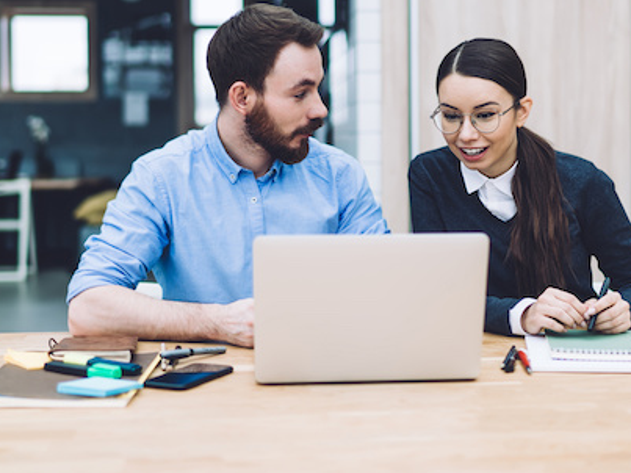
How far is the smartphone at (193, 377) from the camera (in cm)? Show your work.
Edges: (144, 386), (232, 368)
True size across the view ≈ 14.4 cm
Size in the image = √((232 - 144)² + (386 - 368)²) = 90 px
Focal length ≈ 840 px
Depth = focal length · true size / size in the image = 840 · 14.4 / 90 = 134.4 cm
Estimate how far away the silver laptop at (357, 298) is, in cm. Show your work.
Edges: (254, 310), (485, 307)
True size across the view ≈ 34.7 cm
Size in the image = √((485 - 254)² + (310 - 307)²) = 231 px
Depth = focal length · true size / size in the image = 840 · 34.7 / 231 = 126.2 cm
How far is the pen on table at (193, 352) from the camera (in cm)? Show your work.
Edges: (160, 356), (225, 347)
True size across the view ≈ 11.6 cm
Size in the image = √((225 - 160)² + (356 - 347)²) = 66 px
Depth = focal length · true size / size in the image = 840 · 11.6 / 66 = 147.6 cm
